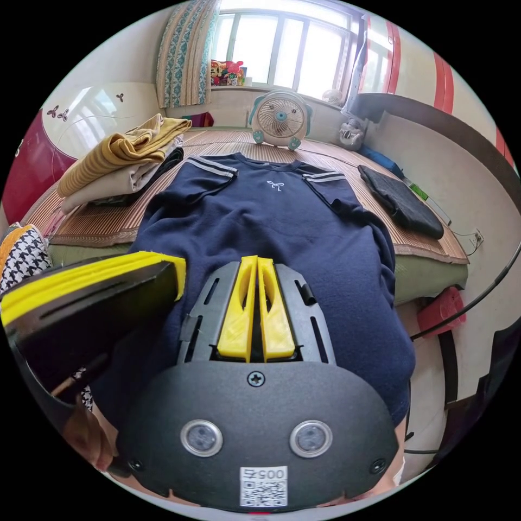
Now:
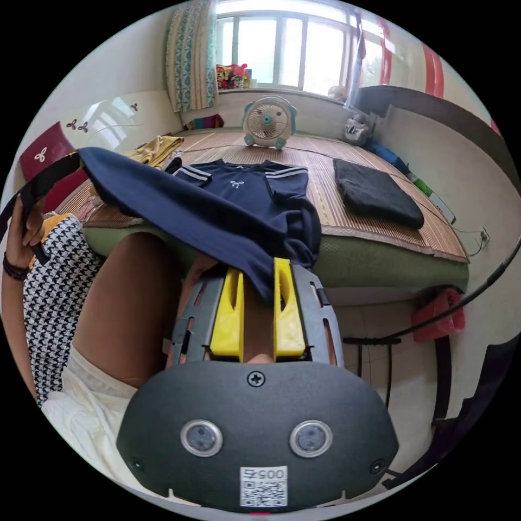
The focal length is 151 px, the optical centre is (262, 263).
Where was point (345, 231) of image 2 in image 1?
[406, 249]
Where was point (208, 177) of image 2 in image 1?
[234, 173]
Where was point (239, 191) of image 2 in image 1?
[283, 194]
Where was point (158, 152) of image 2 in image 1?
[159, 134]
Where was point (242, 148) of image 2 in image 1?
[252, 146]
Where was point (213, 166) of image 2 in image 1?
[231, 161]
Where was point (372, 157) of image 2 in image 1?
[372, 163]
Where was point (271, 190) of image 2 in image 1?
[325, 197]
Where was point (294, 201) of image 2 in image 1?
[360, 214]
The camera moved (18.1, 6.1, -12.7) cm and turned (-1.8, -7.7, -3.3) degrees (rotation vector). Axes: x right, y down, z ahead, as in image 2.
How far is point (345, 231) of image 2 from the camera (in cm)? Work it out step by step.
Same point in image 1: (406, 249)
Lens distortion: too large to triangulate
Depth ≈ 35.2 cm
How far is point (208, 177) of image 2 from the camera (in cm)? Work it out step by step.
Same point in image 1: (234, 173)
Lens distortion: too large to triangulate
Depth ≈ 47.3 cm
